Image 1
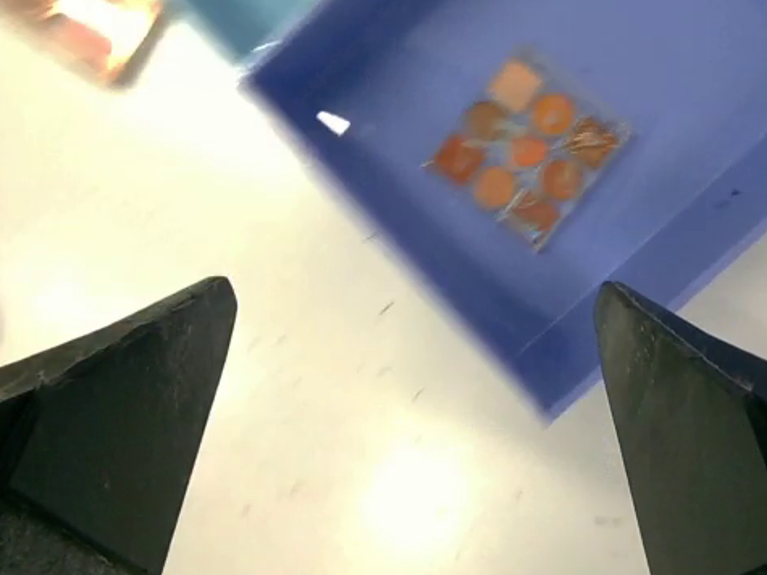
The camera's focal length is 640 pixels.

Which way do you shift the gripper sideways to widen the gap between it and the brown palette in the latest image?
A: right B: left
B

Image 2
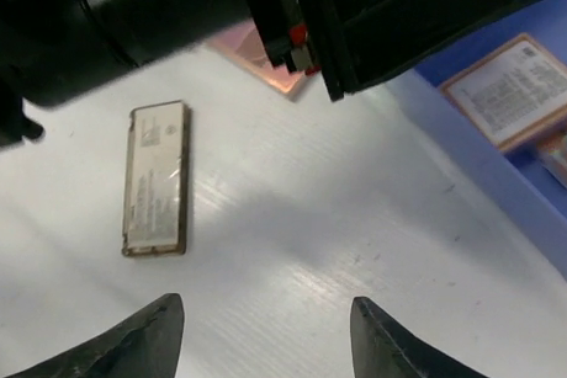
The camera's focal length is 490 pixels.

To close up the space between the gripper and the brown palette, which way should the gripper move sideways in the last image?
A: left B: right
A

